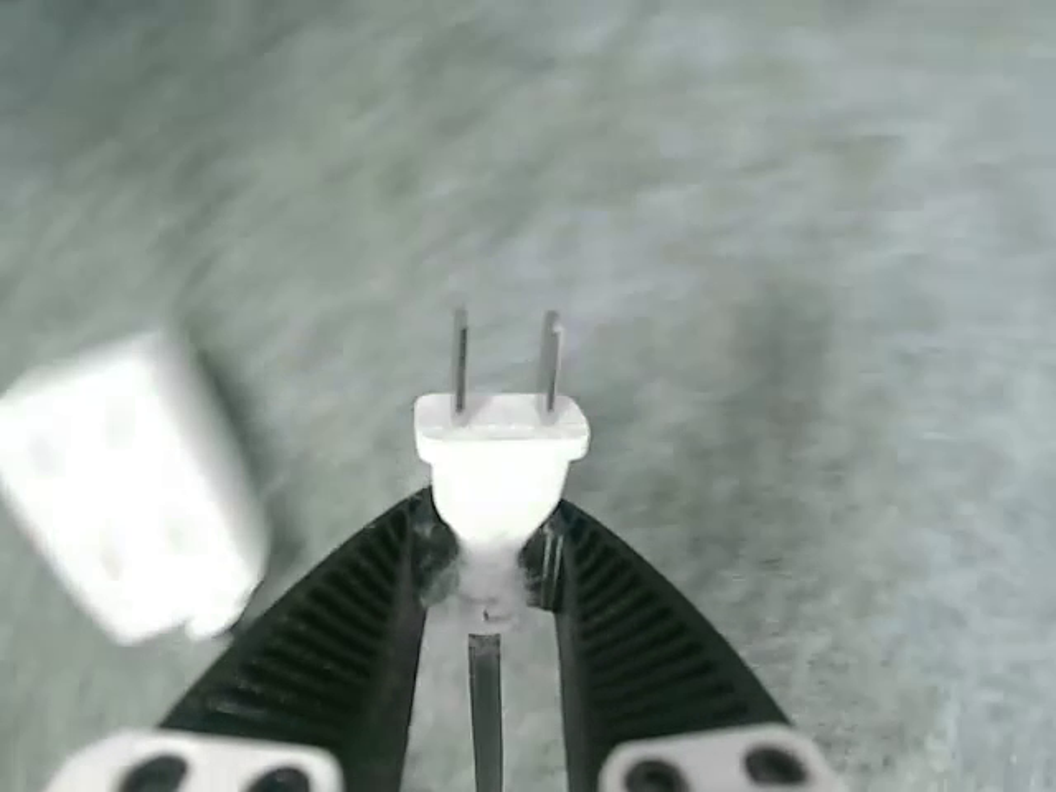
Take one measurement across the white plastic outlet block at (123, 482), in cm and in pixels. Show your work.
True size ≈ 6.5 cm
Edges: (73, 358), (186, 636)
Size in pixels = sqrt((186 - 73)^2 + (636 - 358)^2) = 300 px
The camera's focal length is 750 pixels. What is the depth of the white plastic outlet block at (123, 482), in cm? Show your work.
Distance = focal length * true size / size in pixels = 750 * 6.5 / 300 = 16.2 cm
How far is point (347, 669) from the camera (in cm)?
9.0
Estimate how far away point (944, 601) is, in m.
0.206
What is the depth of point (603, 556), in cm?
11.2
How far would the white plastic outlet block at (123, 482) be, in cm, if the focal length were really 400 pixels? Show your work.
Distance = focal length * true size / size in pixels = 400 * 6.5 / 300 = 8.7 cm
